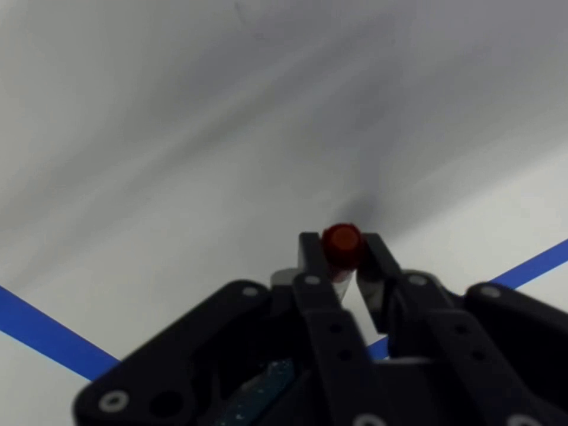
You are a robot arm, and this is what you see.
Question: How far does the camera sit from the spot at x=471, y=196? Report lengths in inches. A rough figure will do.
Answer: 10 inches

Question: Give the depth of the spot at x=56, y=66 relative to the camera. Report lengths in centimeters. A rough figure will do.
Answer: 16 centimeters

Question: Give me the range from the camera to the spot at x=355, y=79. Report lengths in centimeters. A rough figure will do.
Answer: 19 centimeters

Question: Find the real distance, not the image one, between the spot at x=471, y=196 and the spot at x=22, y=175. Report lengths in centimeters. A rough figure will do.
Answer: 23 centimeters

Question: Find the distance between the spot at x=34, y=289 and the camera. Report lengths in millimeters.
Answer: 215 millimeters

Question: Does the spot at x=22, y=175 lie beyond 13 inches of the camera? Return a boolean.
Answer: false

